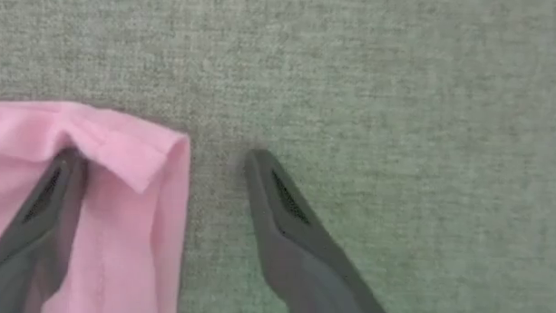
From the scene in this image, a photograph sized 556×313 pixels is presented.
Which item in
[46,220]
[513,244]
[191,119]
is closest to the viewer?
[46,220]

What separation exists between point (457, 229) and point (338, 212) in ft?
0.091

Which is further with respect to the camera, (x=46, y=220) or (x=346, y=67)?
(x=346, y=67)

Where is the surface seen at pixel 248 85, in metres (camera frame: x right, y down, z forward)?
(-0.007, -0.016, 0.102)

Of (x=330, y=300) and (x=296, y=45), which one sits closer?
(x=330, y=300)

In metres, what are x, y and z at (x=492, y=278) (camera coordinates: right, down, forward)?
(0.048, 0.027, 0.121)

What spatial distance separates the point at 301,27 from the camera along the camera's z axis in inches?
4.09

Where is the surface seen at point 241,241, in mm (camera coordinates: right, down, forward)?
(-8, 19, 105)

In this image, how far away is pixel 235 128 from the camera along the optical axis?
4.01 inches

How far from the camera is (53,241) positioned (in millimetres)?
76

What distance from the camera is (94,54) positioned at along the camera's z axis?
0.304ft

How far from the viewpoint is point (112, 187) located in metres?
0.093

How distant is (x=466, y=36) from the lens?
114mm

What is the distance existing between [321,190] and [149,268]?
0.042m

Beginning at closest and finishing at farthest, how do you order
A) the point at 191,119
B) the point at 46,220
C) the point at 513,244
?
the point at 46,220
the point at 191,119
the point at 513,244

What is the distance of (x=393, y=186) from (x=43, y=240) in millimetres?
76

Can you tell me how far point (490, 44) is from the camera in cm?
11.5

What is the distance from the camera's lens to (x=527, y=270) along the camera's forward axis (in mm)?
122

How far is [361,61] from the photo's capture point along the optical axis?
108 millimetres

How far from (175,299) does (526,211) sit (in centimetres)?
8.3

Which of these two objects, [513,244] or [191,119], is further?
[513,244]

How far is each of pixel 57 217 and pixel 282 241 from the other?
0.042 meters
